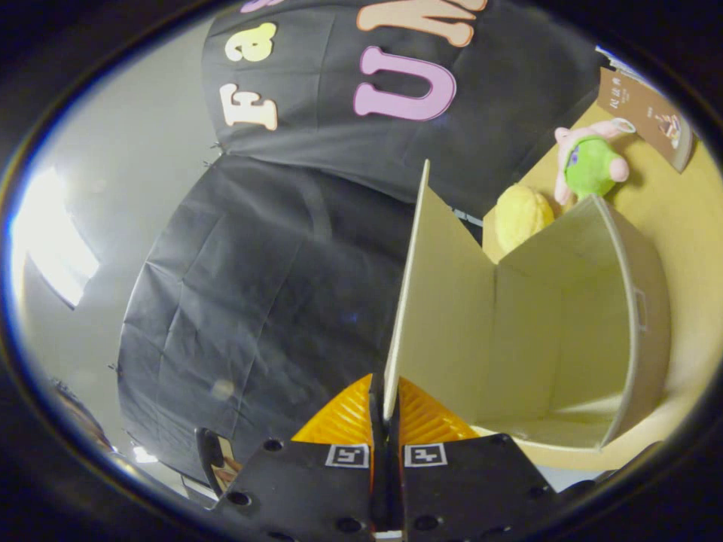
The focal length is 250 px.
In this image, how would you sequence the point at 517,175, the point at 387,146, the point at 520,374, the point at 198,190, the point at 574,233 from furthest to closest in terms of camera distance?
the point at 198,190 → the point at 387,146 → the point at 517,175 → the point at 520,374 → the point at 574,233

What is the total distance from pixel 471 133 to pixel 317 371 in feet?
3.121

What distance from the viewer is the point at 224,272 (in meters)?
0.750

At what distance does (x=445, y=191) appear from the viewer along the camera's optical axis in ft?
2.859

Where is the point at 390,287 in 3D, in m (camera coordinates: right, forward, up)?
(0.091, 0.776, -0.058)

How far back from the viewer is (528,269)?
12.04 inches

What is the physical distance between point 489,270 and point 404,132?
0.698m

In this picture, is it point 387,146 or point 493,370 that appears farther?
point 387,146

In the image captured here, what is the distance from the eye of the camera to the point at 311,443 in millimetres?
63

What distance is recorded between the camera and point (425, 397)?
0.102 meters

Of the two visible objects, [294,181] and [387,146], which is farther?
[294,181]

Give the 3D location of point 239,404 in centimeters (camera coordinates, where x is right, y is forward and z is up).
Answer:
(-37.4, 56.5, -44.2)

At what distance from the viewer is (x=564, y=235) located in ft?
0.721

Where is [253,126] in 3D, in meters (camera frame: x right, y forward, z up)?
(-0.529, 0.888, 0.780)

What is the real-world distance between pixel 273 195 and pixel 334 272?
18.90 inches

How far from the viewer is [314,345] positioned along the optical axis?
2.193ft

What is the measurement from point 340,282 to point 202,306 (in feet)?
1.570

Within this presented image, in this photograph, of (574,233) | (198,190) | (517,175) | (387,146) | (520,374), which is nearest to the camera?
(574,233)

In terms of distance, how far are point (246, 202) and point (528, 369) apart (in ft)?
3.497

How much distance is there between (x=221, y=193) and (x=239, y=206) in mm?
166

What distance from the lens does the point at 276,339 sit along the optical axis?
26.23 inches

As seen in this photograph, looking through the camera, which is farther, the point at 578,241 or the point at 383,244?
the point at 383,244

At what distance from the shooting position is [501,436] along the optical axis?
5.4cm
